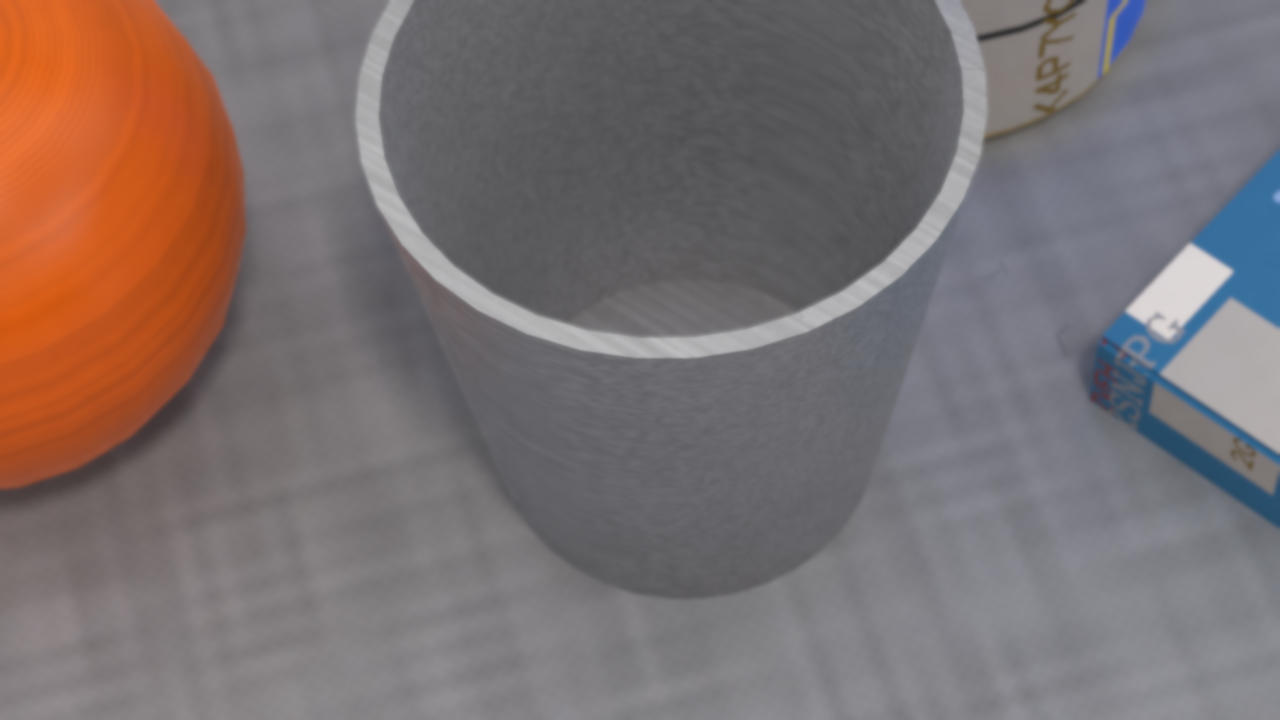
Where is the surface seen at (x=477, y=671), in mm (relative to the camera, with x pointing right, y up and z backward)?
(-23, -45, -449)

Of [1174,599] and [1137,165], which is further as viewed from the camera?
[1137,165]

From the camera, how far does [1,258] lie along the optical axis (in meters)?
0.413

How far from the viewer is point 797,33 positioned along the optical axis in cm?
43.5

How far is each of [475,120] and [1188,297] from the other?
0.109 metres

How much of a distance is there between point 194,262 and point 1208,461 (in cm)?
14.9

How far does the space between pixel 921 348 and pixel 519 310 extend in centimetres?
10.9

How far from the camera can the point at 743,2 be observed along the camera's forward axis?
43.6 cm

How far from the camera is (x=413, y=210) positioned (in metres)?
0.411

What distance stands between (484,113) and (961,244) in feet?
0.293

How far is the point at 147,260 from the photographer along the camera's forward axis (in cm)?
42.5

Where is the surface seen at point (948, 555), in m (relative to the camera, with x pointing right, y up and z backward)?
(0.045, -0.028, -0.456)

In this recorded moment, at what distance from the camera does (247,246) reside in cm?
49.1

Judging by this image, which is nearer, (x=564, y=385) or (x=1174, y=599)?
(x=564, y=385)

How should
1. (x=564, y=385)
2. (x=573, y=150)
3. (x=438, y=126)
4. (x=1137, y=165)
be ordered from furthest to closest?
(x=1137, y=165) → (x=573, y=150) → (x=438, y=126) → (x=564, y=385)

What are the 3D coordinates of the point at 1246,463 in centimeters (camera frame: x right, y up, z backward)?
(8.7, -1.5, -45.0)

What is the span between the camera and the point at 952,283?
48.2 cm

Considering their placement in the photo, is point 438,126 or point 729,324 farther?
point 729,324

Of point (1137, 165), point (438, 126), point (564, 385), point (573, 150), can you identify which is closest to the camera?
point (564, 385)

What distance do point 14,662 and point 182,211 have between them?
73 mm

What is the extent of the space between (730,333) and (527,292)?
8.8 cm

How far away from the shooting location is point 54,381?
0.424m

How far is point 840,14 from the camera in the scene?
1.403 feet
